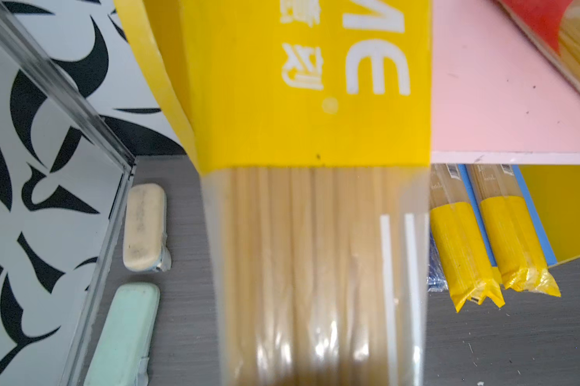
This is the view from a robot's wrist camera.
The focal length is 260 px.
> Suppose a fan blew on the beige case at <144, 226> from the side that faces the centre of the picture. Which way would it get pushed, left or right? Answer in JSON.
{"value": "left"}
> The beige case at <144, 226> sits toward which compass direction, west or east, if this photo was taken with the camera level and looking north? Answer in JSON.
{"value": "west"}
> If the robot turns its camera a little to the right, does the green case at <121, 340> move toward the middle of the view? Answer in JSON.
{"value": "no"}
